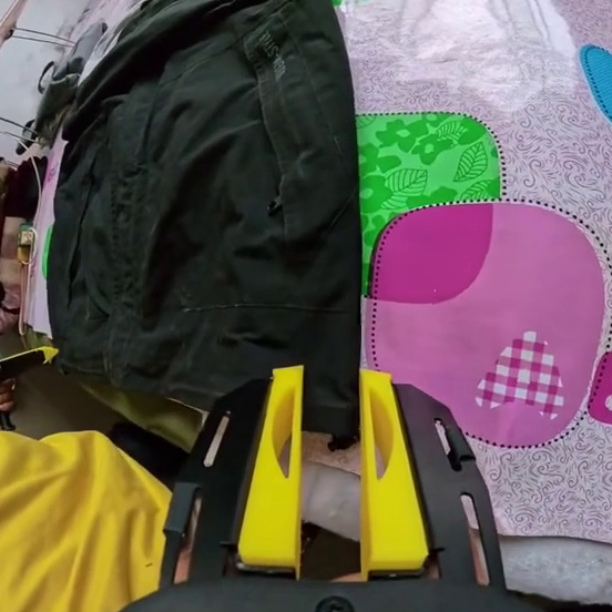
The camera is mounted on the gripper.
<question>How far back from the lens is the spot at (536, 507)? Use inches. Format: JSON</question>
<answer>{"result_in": 5.4}</answer>
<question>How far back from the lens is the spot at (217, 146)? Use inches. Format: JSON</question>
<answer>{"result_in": 10.6}</answer>
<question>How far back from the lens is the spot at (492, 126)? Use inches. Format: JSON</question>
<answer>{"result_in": 6.9}</answer>
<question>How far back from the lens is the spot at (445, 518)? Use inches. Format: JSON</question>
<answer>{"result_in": 2.2}</answer>
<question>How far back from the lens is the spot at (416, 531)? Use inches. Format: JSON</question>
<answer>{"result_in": 2.1}</answer>
